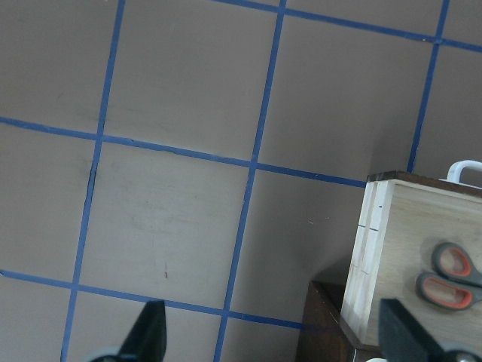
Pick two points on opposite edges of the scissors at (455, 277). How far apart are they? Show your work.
True span ≈ 7.0 cm
Edges: (440, 305), (468, 256)
Span in the image = √((468 - 440)² + (305 - 256)²) = 56 px
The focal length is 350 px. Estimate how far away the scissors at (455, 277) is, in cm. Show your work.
Depth = focal length × true span / span in the image = 350 × 7.0 / 56 = 43.8 cm
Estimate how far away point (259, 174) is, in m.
0.545
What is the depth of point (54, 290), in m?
0.551
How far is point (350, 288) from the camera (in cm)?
42.5
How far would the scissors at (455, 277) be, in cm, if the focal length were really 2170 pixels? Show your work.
Depth = focal length × true span / span in the image = 2170 × 7.0 / 56 = 271.2 cm
